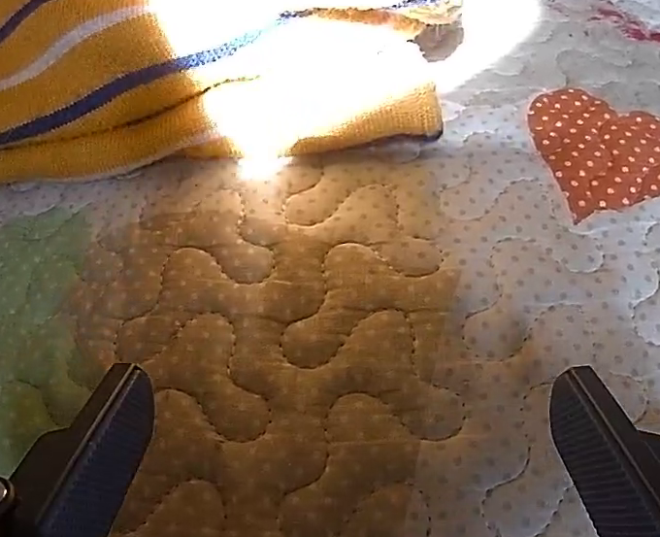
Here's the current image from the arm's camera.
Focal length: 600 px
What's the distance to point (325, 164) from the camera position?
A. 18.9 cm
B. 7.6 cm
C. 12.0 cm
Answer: A. 18.9 cm
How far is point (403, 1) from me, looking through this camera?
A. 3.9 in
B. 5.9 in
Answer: B. 5.9 in
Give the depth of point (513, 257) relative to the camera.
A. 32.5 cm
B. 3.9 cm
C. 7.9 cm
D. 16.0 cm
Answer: D. 16.0 cm
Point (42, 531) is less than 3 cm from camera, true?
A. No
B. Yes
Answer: A. No
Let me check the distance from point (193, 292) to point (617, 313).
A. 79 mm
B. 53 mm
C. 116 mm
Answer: C. 116 mm
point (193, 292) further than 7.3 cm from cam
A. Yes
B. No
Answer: A. Yes
